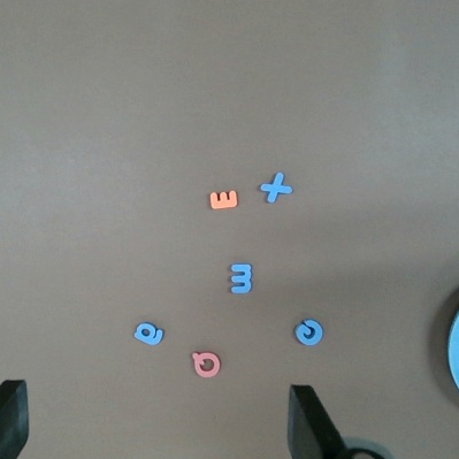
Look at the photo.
<question>How far left or right of the fingertips is the pink-red letter? Reply in plain English.</question>
<answer>Measured sideways from the fingers, the position of the pink-red letter is 4 centimeters right.</answer>
<question>How far is the blue letters displaced sideways from the gripper fingers? Reply in plain English.</question>
<answer>The left-right offset of the blue letters with respect to the end effector is 8 centimeters right.</answer>
<question>After a 20 centimeters push forward along its pointing axis, is the end effector still shy of the blue letters? True or false?</question>
<answer>True.</answer>
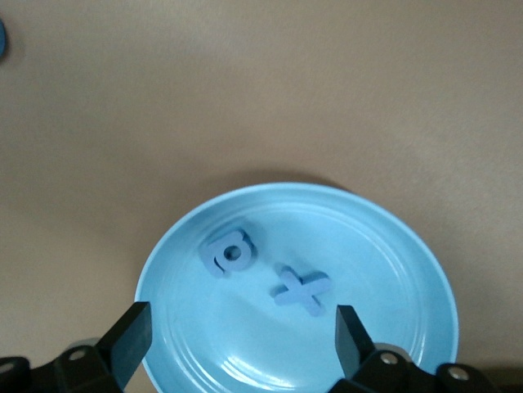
<question>After a 3 centimeters push forward along its pointing axis, is the end effector still shy of the rounded letter @ <228, 252>? True or false?</question>
<answer>True.</answer>
